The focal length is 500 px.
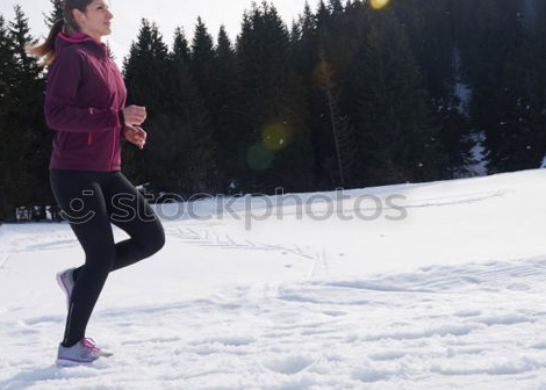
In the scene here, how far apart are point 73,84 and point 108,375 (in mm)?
1451

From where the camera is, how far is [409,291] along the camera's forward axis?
3.78 metres

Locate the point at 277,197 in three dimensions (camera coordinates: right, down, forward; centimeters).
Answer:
(13, 12, 1903)

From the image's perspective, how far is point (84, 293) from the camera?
2527 mm

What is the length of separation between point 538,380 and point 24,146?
69.4 ft

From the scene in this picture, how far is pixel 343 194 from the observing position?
17.7 meters

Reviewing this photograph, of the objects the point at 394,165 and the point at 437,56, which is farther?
the point at 437,56

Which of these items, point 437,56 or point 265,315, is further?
point 437,56

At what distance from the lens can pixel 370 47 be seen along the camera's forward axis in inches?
1307

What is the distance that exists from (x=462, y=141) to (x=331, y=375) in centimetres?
3643

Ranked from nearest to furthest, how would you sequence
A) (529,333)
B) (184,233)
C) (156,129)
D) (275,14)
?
(529,333) < (184,233) < (156,129) < (275,14)

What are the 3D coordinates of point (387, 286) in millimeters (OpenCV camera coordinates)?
(900, 724, 3999)

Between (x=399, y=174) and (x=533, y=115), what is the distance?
9211mm

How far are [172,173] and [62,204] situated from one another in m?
27.7

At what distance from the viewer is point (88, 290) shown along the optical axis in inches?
99.7

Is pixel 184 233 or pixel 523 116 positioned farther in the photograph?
pixel 523 116

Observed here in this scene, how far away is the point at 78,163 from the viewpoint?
8.25ft

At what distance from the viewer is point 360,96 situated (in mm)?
34144

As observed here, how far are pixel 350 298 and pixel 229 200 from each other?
1850 cm

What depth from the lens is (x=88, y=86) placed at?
8.22 feet

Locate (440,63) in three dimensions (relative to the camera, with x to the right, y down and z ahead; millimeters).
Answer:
(13361, -10546, 41316)

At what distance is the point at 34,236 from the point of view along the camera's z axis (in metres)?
12.7

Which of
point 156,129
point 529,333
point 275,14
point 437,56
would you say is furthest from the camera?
point 437,56
